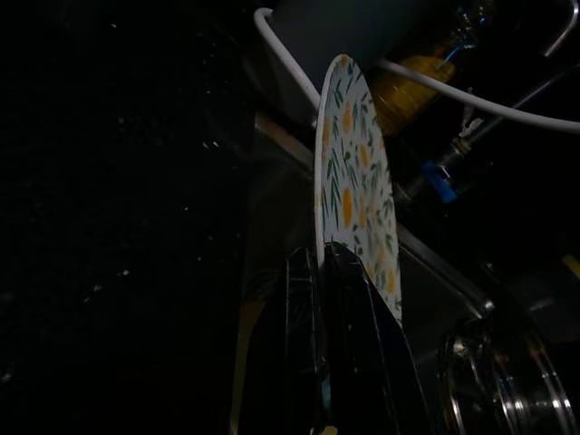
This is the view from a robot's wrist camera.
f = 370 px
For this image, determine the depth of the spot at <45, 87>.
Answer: 17.7cm.
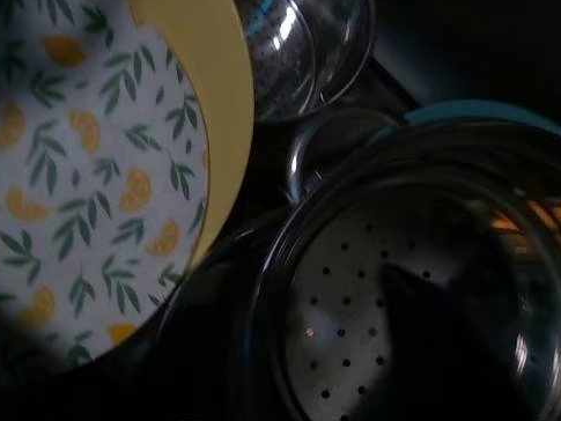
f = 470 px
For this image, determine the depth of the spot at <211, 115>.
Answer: 20.0cm.
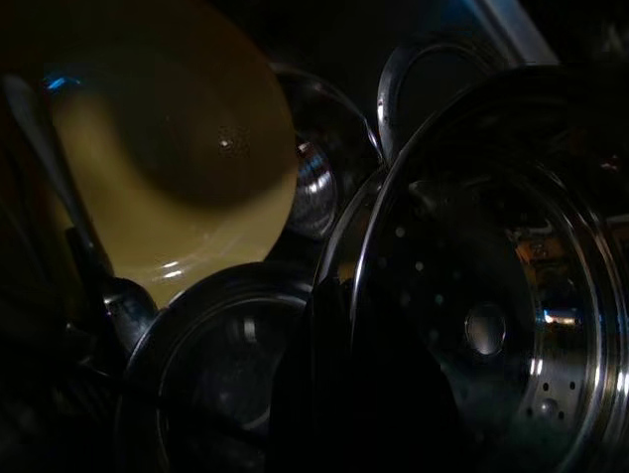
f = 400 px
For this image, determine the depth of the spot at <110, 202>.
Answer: 24.6cm.
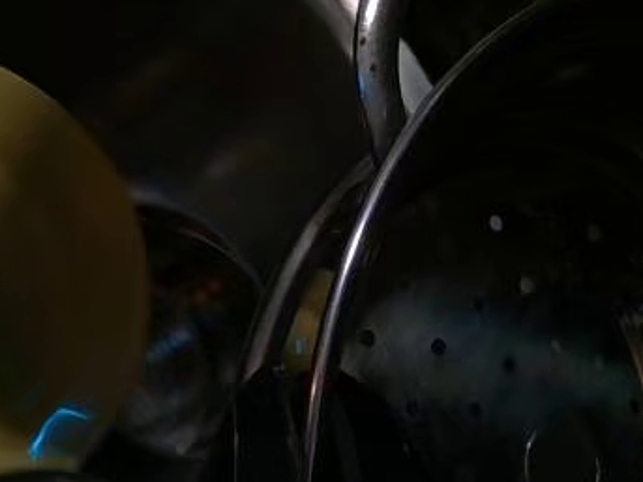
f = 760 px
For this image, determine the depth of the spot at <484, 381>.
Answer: 17.8cm.
